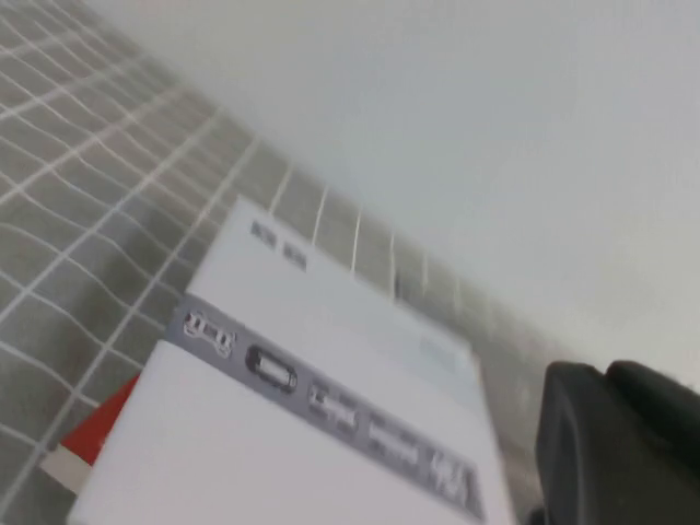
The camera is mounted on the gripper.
Measured point to point, the white book at pixel (317, 405) and pixel (205, 144) are 15.6 inches apart.
Weighing pixel (365, 106) against pixel (113, 286) for camera distance, the nearer is pixel (113, 286).
The z-distance from the camera to pixel (107, 255) is 16.3 inches.
Along the camera's viewing axis, the white book at pixel (317, 405) is 12.9 inches out.
